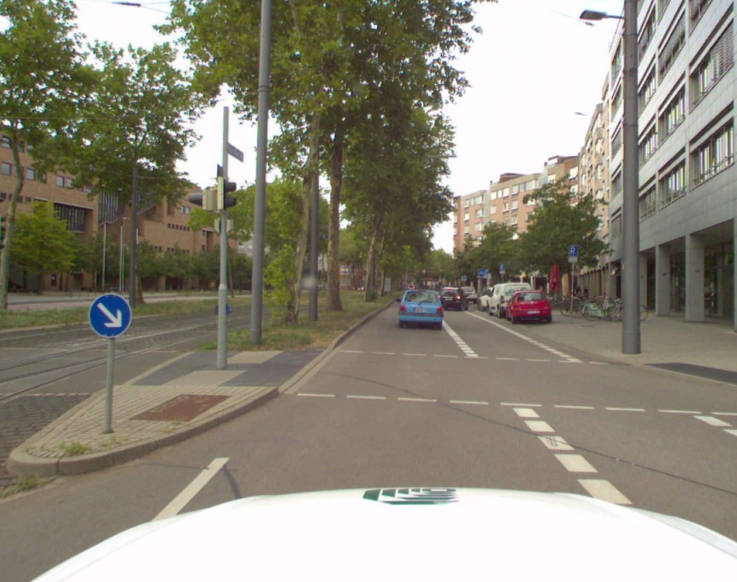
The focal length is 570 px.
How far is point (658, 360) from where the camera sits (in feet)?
41.5

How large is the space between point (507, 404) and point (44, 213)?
62.4m

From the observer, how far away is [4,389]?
8947 mm

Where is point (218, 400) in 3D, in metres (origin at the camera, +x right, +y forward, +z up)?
(-1.81, 7.15, -1.33)

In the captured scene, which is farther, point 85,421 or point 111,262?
point 111,262

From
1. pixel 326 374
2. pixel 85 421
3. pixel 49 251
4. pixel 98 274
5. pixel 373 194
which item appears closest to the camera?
pixel 85 421

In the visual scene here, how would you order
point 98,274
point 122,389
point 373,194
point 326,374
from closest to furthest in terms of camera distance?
point 122,389 → point 326,374 → point 373,194 → point 98,274

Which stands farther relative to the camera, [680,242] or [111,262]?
[111,262]

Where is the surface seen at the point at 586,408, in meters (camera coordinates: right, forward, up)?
(2.95, 7.51, -1.56)

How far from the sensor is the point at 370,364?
1091cm

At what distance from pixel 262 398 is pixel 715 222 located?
19.1 meters

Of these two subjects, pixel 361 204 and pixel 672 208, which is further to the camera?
pixel 361 204

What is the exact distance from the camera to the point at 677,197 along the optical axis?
81.5ft

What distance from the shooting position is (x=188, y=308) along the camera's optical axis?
3344cm

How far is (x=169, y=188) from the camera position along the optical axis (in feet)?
124

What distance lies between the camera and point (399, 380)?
9.38 meters

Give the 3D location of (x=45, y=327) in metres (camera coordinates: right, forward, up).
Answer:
(-11.16, 20.61, -1.24)

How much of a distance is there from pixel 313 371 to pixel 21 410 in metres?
4.27

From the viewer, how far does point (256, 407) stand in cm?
713

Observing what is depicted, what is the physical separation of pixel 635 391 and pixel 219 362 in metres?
7.09

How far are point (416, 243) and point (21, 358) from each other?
67256 millimetres

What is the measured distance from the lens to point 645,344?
15609mm

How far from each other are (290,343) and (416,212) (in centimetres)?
3222
